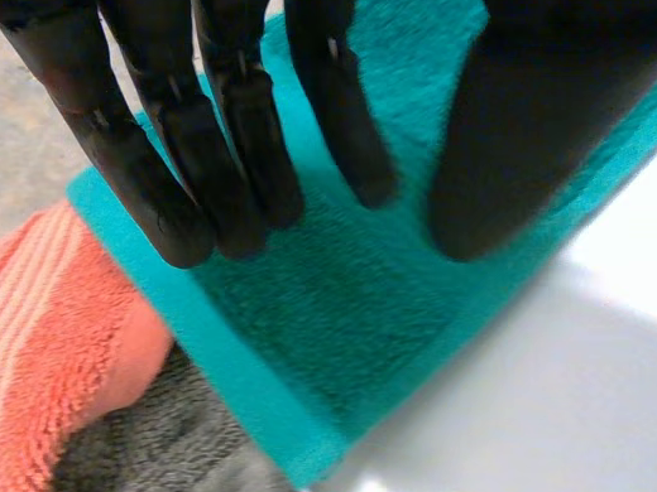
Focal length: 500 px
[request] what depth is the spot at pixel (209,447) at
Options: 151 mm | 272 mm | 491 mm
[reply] 151 mm
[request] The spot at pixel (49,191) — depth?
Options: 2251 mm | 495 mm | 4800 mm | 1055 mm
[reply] 495 mm
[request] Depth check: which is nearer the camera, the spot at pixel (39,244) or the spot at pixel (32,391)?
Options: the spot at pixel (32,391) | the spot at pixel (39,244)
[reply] the spot at pixel (32,391)
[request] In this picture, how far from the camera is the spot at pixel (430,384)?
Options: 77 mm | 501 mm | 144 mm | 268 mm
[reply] 144 mm
